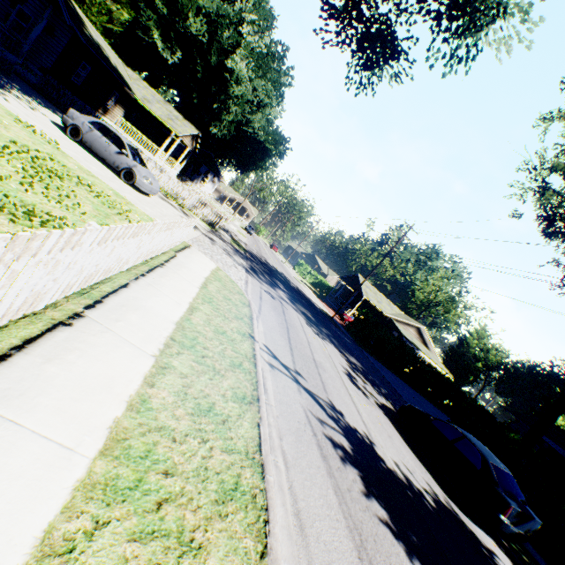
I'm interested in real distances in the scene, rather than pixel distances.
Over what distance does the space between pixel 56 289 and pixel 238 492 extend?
126 inches

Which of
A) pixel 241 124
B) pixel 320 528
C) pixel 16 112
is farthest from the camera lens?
pixel 241 124

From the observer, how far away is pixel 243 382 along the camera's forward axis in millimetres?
5246

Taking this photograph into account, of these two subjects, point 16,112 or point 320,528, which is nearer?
point 320,528

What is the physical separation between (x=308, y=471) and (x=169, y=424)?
8.47 ft

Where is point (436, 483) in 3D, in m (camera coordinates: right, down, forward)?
(4.67, 6.09, 8.56)

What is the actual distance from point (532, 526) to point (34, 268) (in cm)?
1282

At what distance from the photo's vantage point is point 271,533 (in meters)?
2.99

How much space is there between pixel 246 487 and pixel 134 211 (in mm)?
10092

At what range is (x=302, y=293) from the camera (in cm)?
2992

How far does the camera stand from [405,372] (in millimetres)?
29781

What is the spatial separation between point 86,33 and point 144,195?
1563 centimetres

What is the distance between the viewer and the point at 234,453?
3592 mm

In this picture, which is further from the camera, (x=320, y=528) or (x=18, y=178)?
(x=18, y=178)

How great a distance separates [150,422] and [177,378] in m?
0.95

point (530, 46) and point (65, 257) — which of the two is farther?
point (530, 46)

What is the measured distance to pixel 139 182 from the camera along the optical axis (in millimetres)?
13469

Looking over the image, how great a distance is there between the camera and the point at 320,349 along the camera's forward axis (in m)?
13.0

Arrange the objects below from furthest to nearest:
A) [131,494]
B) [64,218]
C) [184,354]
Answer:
[64,218] → [184,354] → [131,494]

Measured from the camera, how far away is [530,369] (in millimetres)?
61344

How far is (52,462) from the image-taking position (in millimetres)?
2182

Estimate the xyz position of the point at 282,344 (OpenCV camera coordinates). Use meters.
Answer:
(-0.01, 2.07, 9.41)

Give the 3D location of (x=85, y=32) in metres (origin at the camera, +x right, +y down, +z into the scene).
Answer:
(-13.69, -17.36, 19.59)
